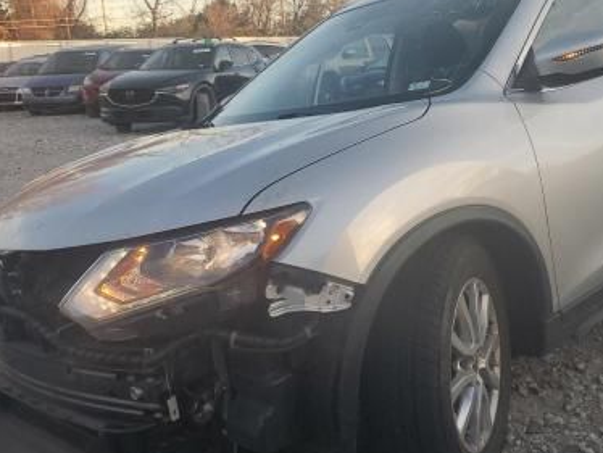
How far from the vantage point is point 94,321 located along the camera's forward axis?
222 cm

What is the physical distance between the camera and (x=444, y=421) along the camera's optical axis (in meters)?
2.37

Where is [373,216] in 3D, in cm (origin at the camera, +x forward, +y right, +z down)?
(228, 20, -3)

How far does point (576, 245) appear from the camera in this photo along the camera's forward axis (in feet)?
9.58

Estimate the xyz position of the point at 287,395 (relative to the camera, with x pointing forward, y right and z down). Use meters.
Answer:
(2.18, -0.03, 0.44)

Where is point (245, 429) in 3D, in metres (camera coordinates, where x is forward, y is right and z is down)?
(2.16, -0.14, 0.52)

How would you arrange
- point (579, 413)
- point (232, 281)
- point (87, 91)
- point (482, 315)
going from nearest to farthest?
point (232, 281)
point (482, 315)
point (579, 413)
point (87, 91)

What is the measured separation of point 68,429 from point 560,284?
5.51 ft

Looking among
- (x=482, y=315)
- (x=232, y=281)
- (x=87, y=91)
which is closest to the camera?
(x=232, y=281)

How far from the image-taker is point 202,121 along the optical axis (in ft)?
12.5

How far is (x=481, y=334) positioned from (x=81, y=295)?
48.6 inches

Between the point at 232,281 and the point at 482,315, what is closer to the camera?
the point at 232,281

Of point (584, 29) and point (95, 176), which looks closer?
point (95, 176)

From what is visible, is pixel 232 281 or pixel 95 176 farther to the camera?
pixel 95 176

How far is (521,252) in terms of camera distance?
2.72 metres

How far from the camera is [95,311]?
221 cm

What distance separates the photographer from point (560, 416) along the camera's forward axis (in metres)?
3.12

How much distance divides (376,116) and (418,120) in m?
0.15

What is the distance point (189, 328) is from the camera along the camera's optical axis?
2.18 m

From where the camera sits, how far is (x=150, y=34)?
5724 centimetres

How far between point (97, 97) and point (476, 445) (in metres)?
15.5

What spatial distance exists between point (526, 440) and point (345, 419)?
1.04m

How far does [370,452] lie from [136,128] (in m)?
13.8
